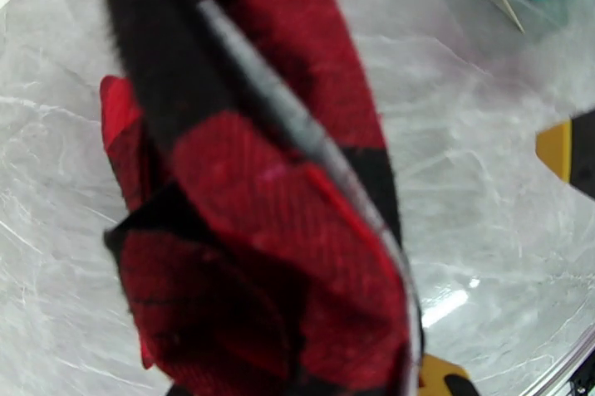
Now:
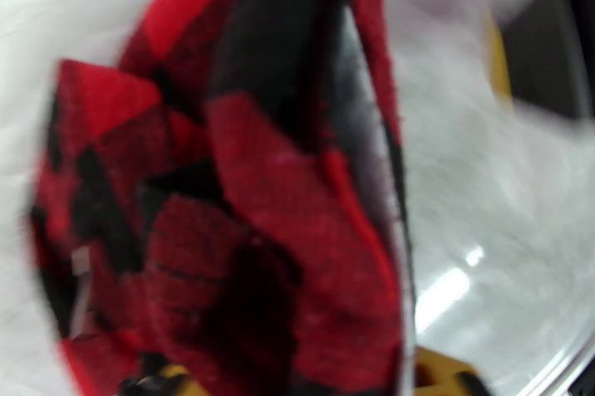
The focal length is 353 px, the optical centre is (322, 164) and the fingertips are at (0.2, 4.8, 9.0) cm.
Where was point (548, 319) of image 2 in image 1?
[545, 338]
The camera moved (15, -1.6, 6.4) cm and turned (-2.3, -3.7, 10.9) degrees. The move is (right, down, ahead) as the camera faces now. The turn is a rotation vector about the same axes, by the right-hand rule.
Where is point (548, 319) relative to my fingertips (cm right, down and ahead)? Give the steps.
Same point in image 1: (545, 338)
Lens distortion: too large to triangulate
Depth by eye ≈ 21.1 cm
Right of the camera ≈ 18.1 cm
Down from the camera ≈ 12.3 cm
From the fingertips = (right, down, depth) - fingertips = (18.1, 12.3, 21.1) - (0.2, 4.8, 9.0) = (17.9, 7.5, 12.1) cm
Between the fingers? no
